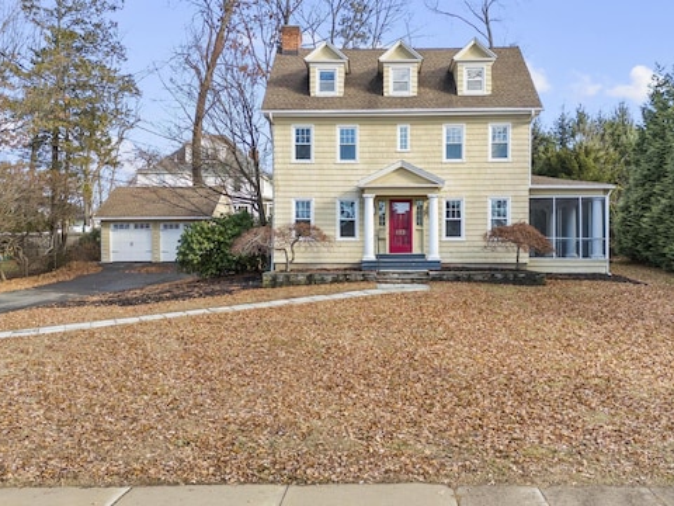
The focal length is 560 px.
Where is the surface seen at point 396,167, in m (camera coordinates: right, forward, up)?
(1.96, 18.11, 2.78)

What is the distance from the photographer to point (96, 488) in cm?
423

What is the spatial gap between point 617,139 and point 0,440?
105 feet

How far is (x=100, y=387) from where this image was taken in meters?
7.08

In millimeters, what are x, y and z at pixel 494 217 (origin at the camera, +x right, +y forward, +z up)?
(5392, 18732, 1222)

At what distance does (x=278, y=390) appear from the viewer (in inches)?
262

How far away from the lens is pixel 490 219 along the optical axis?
18738mm

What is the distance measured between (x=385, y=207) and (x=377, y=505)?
1567cm

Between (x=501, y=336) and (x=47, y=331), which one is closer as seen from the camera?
(x=501, y=336)

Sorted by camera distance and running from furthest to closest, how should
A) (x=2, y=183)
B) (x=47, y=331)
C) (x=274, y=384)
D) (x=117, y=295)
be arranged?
1. (x=2, y=183)
2. (x=117, y=295)
3. (x=47, y=331)
4. (x=274, y=384)

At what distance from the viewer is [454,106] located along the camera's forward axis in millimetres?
18571

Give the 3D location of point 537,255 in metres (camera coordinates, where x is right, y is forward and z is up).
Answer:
(6.92, 18.92, -0.07)

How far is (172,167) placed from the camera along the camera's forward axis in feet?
94.9

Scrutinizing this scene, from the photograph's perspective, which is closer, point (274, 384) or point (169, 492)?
point (169, 492)

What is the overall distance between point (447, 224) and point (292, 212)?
5.32m

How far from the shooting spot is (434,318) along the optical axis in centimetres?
1102

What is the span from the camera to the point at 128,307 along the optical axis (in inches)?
585

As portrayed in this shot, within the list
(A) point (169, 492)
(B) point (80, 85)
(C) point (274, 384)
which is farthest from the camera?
(B) point (80, 85)

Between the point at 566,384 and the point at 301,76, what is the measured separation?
54.8 feet

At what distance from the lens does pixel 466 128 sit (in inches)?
738

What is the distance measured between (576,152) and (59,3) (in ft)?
89.8

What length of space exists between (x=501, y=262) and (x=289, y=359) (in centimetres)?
1239

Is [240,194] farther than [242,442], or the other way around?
[240,194]
